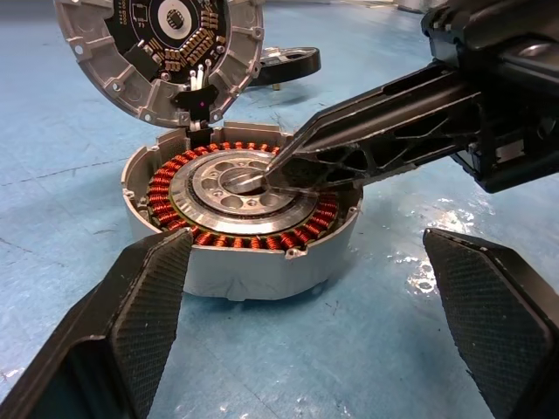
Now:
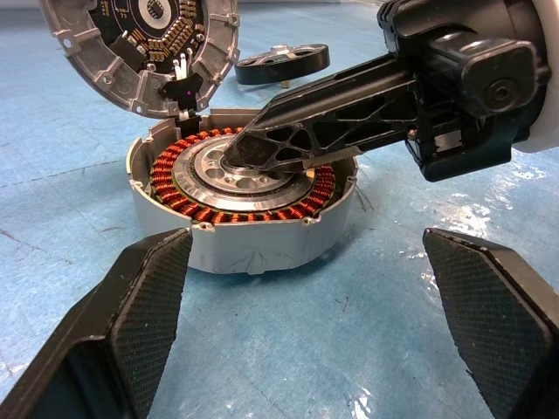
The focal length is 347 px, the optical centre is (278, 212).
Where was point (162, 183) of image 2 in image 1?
[157, 195]
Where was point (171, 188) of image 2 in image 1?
[164, 201]
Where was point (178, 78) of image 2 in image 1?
[193, 88]
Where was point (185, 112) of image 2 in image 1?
[197, 123]
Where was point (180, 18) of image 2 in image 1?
[200, 29]
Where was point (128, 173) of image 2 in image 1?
[123, 181]
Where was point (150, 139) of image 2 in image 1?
[156, 148]
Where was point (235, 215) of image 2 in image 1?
[222, 236]
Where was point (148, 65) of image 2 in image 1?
[163, 75]
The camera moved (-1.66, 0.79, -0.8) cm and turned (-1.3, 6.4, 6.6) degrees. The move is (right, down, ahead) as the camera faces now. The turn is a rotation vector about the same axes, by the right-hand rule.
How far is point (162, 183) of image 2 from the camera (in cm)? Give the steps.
Match in image 1: (157, 195)
Lens distortion: small
Corrected for the turn = (157, 195) rotated by (1.3, -6.4, -6.6) degrees = (110, 203)
Parallax in x = 110 − 162 = -52 px
Pixels from centre = 110 − 278 = -168 px
Depth = (focal length × move right − pixels from centre × move ahead) ÷ parallax = (347 × (-1.66) − (-168) × (-0.8)) ÷ (-52) = (-576.02 − 134.4) ÷ (-52) = -710.42 ÷ (-52) = 13.7 cm
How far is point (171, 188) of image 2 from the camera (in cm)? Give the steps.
Match in image 1: (164, 201)
Lens distortion: small
Corrected for the turn = (164, 201) rotated by (1.3, -6.4, -6.6) degrees = (118, 209)
Parallax in x = 118 − 171 = -53 px
Pixels from centre = 118 − 278 = -160 px
Depth = (focal length × move right − pixels from centre × move ahead) ÷ parallax = (347 × (-1.66) − (-160) × (-0.8)) ÷ (-53) = (-576.02 − 128) ÷ (-53) = -704.02 ÷ (-53) = 13.3 cm
